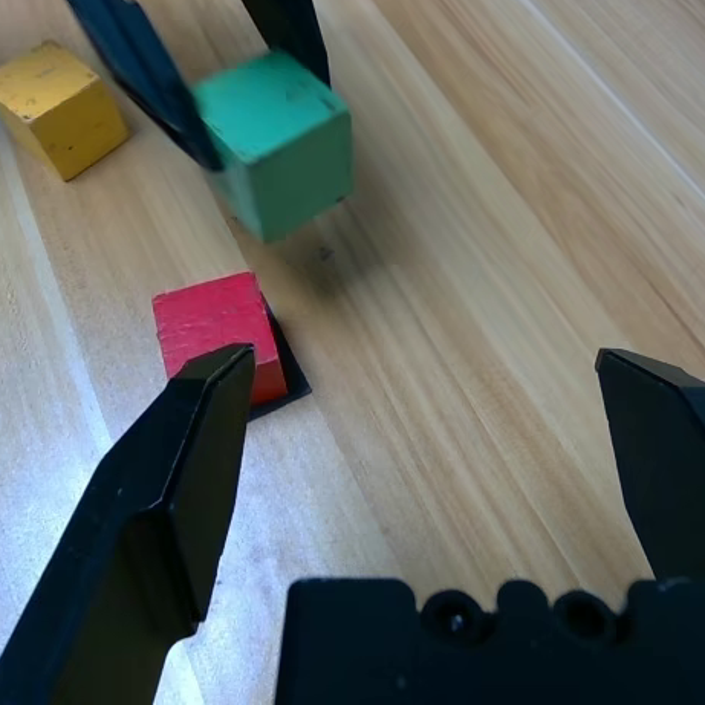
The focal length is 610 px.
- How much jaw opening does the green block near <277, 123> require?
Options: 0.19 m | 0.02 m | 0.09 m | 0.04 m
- 0.04 m
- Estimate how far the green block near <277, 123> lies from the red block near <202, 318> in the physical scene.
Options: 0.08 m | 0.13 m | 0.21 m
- 0.08 m
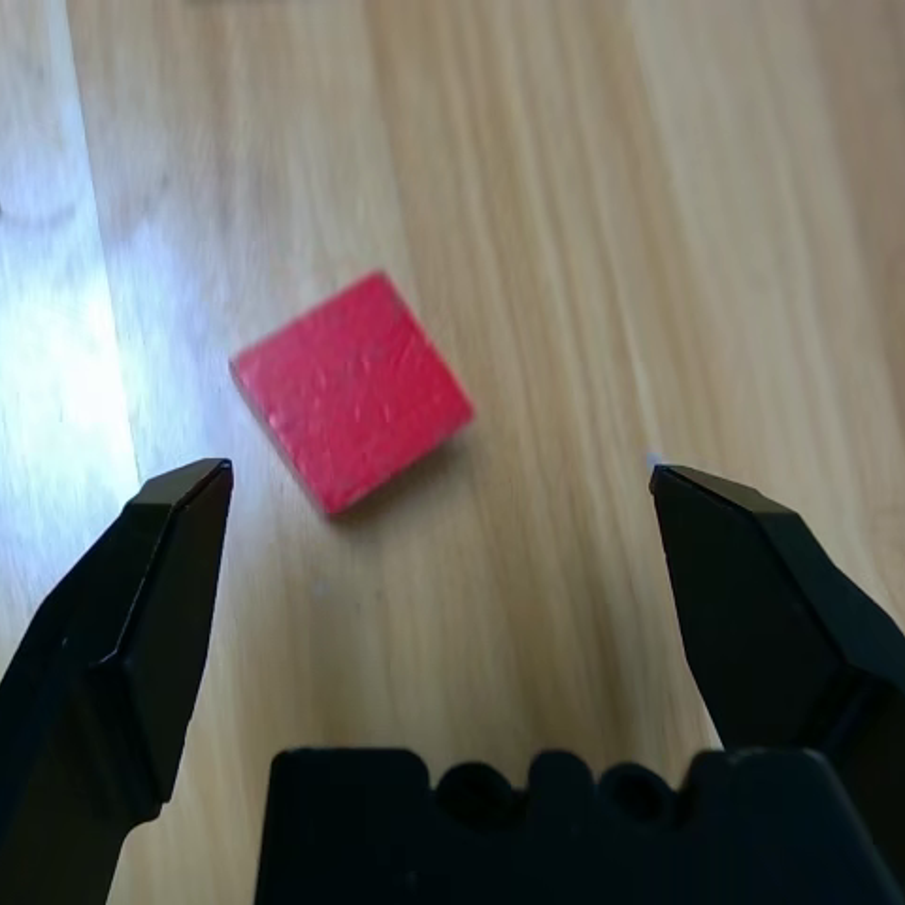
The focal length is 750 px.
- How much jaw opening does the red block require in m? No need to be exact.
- 0.04 m.
